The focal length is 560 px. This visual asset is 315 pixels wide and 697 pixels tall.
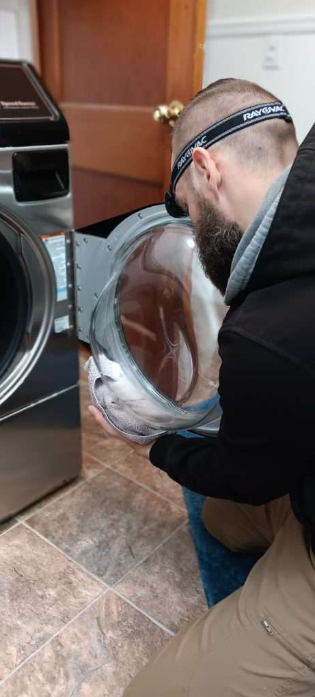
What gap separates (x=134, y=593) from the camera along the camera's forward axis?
1.17 meters

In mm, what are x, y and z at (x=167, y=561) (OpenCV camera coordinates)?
(21, 473, 1246)

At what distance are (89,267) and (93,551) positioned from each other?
2.09 feet

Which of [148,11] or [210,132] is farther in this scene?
[148,11]

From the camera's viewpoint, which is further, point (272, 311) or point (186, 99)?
point (186, 99)

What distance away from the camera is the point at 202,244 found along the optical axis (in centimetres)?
87

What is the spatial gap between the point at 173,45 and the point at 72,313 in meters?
0.81

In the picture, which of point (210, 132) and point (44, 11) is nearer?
point (210, 132)

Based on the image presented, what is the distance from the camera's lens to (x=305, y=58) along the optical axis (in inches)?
60.0

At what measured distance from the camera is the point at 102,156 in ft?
5.88

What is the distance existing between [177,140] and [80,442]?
0.82 m

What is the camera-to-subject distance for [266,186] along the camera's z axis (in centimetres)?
78

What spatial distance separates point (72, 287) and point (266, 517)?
64 centimetres

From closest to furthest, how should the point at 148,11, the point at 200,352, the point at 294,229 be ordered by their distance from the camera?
1. the point at 294,229
2. the point at 200,352
3. the point at 148,11

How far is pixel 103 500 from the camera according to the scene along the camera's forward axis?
1.42m

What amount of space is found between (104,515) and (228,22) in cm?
141

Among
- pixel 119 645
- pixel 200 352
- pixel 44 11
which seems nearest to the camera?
pixel 119 645

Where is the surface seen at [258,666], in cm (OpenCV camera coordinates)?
(15, 48, 84)

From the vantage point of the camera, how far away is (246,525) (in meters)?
1.22

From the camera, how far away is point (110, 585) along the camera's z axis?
1184 millimetres

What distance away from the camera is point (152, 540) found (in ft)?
4.27

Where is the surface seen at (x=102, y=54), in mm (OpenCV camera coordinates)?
(-169, -896, 1713)

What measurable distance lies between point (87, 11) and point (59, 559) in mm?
1600
